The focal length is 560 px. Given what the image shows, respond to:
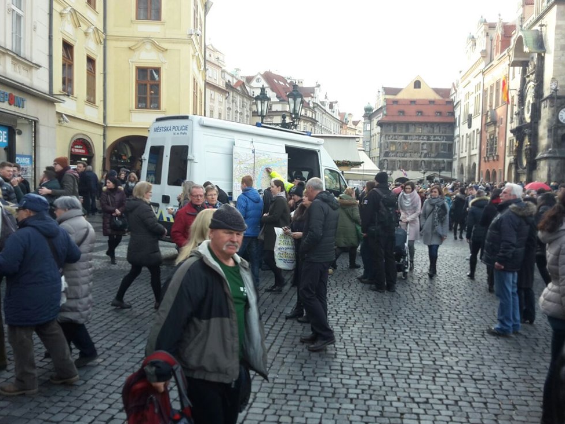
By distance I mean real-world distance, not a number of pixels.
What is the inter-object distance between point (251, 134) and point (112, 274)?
14.4 ft

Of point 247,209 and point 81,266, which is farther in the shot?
point 247,209

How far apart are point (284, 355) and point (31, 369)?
2.52 meters

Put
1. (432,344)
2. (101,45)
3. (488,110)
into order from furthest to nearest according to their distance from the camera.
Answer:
(488,110)
(101,45)
(432,344)

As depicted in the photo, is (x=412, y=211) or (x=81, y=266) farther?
(x=412, y=211)

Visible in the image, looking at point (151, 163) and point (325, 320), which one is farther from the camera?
point (151, 163)

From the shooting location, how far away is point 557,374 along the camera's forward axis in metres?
2.79

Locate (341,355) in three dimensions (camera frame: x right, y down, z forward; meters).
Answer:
(0.65, 1.58, 6.10)

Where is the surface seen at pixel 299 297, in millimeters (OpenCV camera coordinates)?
(213, 1049, 6848)

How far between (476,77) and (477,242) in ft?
199

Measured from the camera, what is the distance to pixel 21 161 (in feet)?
53.2

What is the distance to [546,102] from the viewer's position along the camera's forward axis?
117 ft

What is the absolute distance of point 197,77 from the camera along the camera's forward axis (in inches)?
1218

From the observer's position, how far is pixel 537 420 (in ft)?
15.0

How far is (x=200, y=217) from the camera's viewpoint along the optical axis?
3912 mm

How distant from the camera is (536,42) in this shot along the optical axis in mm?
36040

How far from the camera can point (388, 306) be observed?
8493 millimetres

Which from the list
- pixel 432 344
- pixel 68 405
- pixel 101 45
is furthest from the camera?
pixel 101 45

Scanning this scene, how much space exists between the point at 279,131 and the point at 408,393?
368 inches

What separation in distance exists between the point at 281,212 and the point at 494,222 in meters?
3.36

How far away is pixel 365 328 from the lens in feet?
23.6

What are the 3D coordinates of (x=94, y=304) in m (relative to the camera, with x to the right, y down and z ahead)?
(-2.67, 1.32, 7.91)

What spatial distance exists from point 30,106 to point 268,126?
7.52 meters
